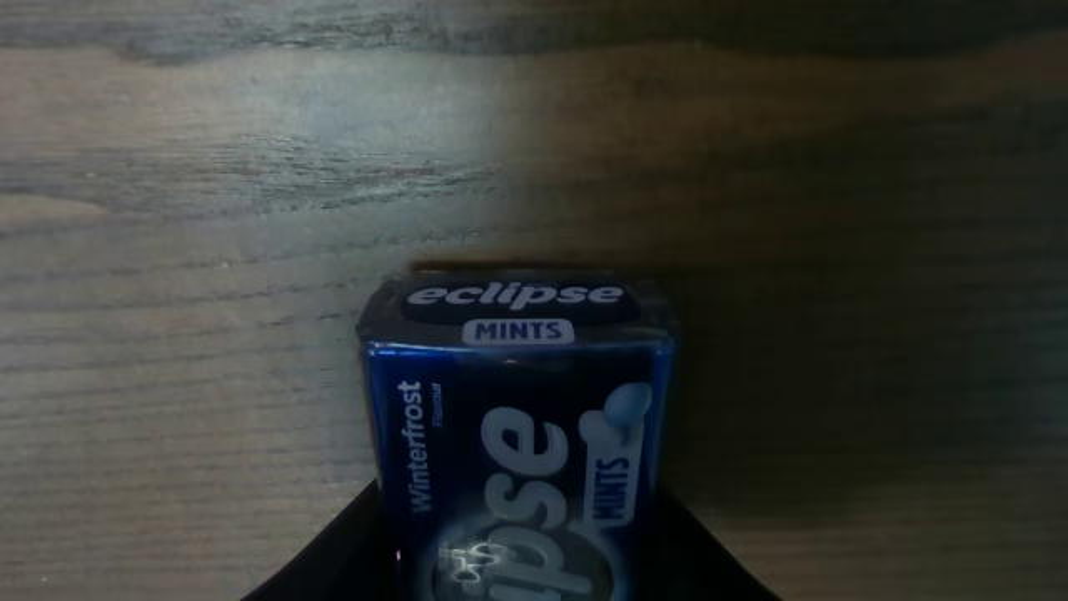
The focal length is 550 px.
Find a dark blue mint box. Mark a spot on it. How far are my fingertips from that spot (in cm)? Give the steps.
Where the fingertips would meet: at (532, 474), depth ≈ 9.9 cm
Dark blue mint box: at (518, 358), depth ≈ 6.1 cm
Forward = object depth - fingertip depth = 6.1 - 9.9 = -3.8 cm
Right of the fingertips ≈ -0.2 cm
Down from the fingertips ≈ -2.5 cm
Straight-line distance = √(forward² + right² + down²) = √((-3.8)² + (-0.2)² + (-2.5)²) = 4.6 cm
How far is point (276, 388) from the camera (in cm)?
9.2
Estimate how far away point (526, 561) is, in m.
0.07
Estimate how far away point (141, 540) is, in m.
0.11
